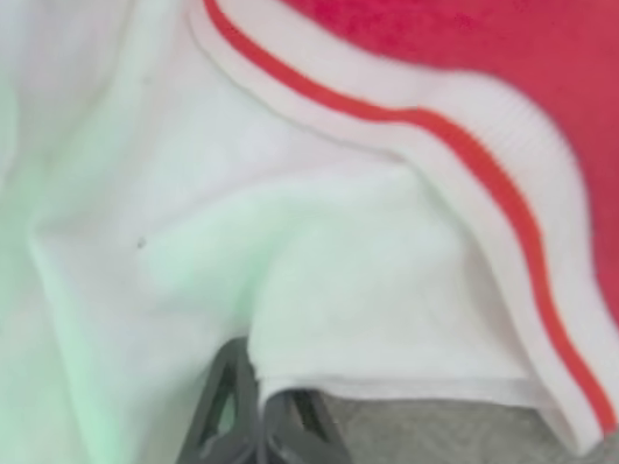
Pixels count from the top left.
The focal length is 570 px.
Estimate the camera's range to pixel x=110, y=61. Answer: 11 centimeters.
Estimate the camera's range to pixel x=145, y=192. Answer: 11 centimeters.
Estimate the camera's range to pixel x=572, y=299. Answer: 10 centimeters.
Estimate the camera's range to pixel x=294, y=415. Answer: 8 centimeters.
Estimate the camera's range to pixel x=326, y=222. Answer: 10 centimeters.
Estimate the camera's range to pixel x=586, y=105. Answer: 11 centimeters.
